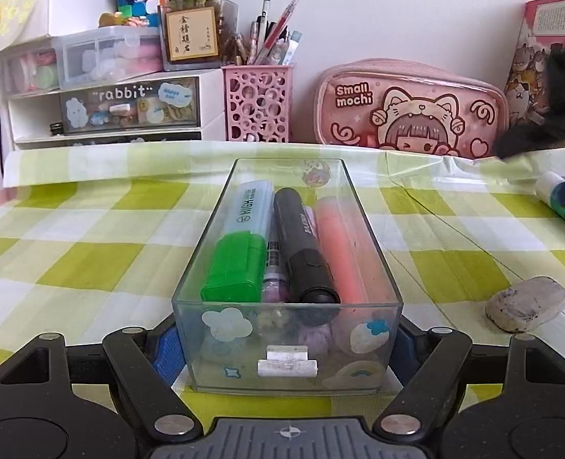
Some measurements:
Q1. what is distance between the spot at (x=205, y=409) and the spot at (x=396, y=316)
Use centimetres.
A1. Approximately 7.6 centimetres.

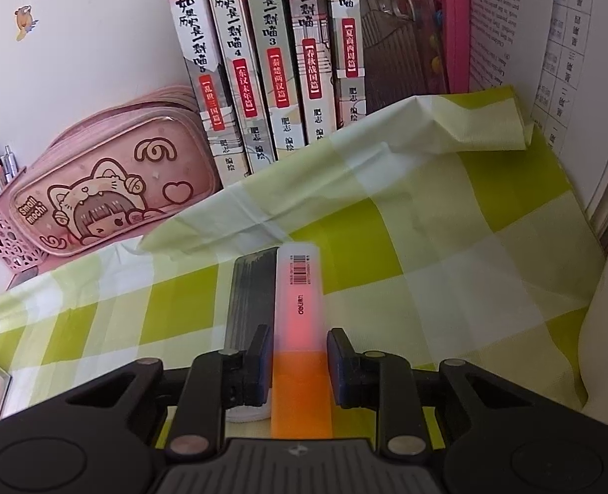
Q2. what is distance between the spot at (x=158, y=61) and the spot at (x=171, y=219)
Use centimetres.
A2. Approximately 18.1 centimetres.

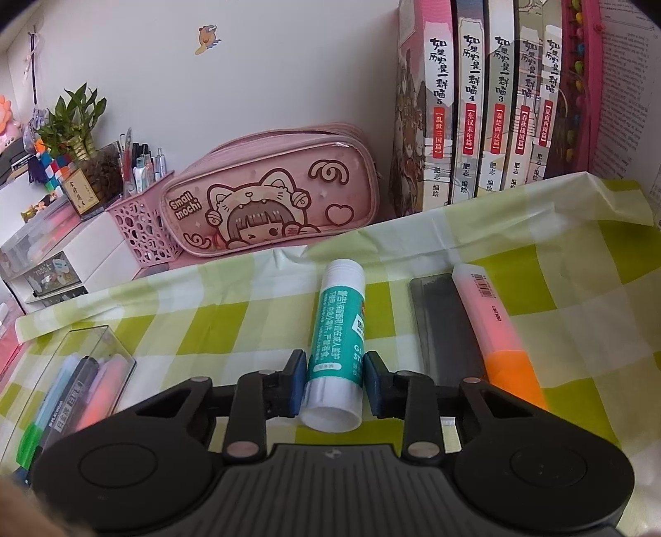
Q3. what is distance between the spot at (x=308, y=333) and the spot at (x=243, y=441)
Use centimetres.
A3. Approximately 14.7 centimetres.

